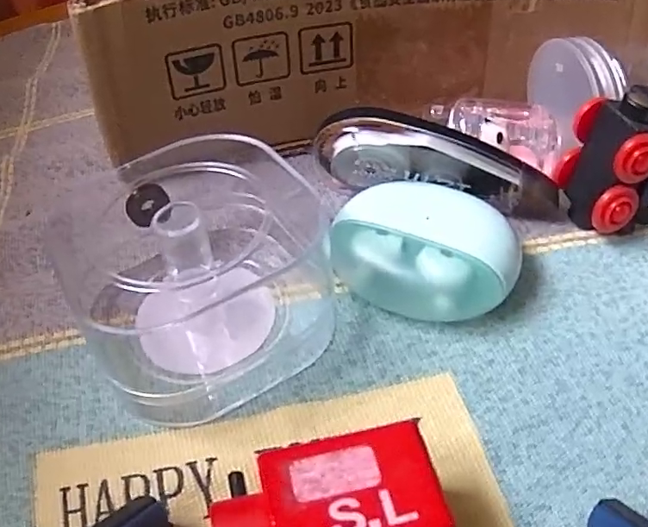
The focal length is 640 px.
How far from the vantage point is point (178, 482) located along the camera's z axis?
15.5 centimetres

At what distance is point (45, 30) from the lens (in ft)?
1.285

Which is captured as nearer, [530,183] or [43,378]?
[43,378]

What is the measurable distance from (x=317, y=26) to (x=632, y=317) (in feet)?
0.485

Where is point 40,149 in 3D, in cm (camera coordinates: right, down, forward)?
(-13.2, -5.6, 27.6)

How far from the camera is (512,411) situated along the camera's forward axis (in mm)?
166

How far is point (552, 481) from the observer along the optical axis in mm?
149

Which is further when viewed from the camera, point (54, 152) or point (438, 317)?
point (54, 152)

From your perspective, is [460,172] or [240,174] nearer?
[460,172]

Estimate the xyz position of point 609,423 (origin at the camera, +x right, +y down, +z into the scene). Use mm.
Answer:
(78, 43, 160)

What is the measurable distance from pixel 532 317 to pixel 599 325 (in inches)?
0.85

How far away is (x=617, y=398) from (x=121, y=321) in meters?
0.152

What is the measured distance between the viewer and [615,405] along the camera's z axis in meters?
0.165

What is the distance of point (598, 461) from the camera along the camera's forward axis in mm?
152

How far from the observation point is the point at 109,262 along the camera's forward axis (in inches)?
8.55

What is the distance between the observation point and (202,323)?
7.68 inches

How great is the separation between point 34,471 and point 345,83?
0.571ft

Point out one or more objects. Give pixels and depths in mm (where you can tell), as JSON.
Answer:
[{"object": "clear case", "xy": [196, 283]}, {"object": "mint case", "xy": [426, 260], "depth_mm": 183}, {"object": "blanket", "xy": [602, 377], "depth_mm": 172}]
